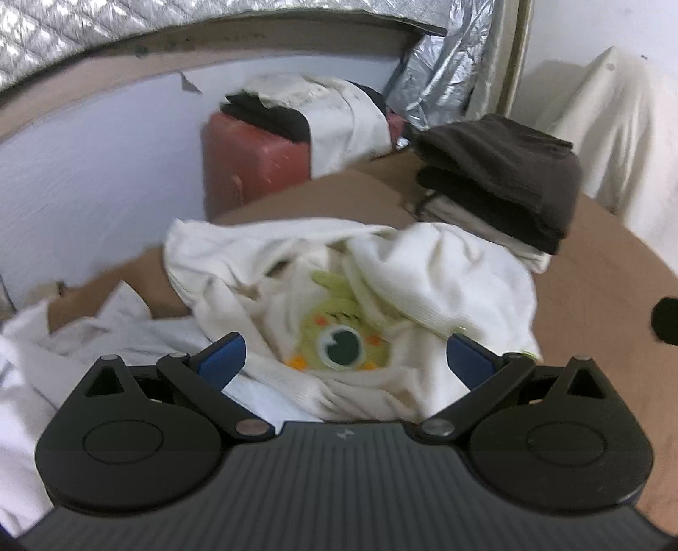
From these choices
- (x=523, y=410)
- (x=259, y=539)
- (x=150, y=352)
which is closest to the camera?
(x=259, y=539)

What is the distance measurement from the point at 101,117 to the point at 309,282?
55.1 cm

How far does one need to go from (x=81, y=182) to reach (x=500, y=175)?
0.758 meters

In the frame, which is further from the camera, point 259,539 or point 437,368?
point 437,368

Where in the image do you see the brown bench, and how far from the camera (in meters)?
(602, 271), 0.505 meters

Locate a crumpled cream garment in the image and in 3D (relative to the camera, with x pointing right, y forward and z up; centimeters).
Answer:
(428, 271), at (9.0, 32.6, 0.4)

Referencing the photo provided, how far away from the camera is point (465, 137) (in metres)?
0.415

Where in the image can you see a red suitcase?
[249,170]

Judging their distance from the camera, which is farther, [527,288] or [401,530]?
[527,288]

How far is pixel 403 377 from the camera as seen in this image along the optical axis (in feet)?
0.964

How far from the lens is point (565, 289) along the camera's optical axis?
45.5 cm

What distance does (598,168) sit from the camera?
81.4cm

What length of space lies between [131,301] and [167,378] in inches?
12.16

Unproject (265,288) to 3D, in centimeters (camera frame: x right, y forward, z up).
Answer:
(-7.8, 32.6, -1.3)

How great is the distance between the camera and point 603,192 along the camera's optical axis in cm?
83.2

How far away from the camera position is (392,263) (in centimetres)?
30.8

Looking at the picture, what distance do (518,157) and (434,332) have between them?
0.305 m

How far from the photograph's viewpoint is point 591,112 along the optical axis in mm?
758

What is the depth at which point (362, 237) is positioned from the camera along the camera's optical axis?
35.4 centimetres

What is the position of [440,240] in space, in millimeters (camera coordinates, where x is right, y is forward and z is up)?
(108, 341, 38)
